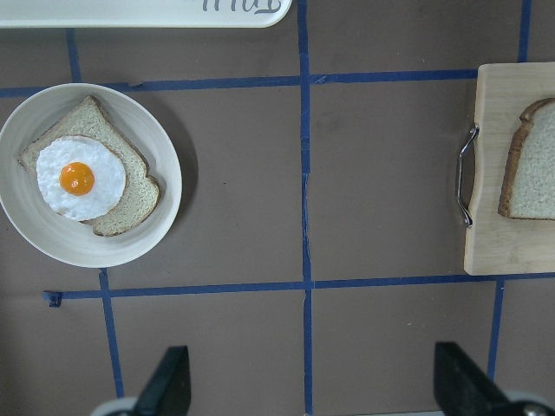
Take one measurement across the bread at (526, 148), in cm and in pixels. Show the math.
Physical size ≈ 12.1 cm
Edge pixels: (526, 107), (526, 218)
Apparent size = 218 - 107 = 111 px
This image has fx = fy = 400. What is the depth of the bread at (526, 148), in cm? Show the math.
Depth = focal length * physical size / apparent size = 400 * 12.1 / 111 = 43.6 cm
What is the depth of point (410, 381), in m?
0.521
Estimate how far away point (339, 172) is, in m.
0.458
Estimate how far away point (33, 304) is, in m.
0.488
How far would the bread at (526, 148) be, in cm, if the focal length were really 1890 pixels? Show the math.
Depth = focal length * physical size / apparent size = 1890 * 12.1 / 111 = 206.0 cm
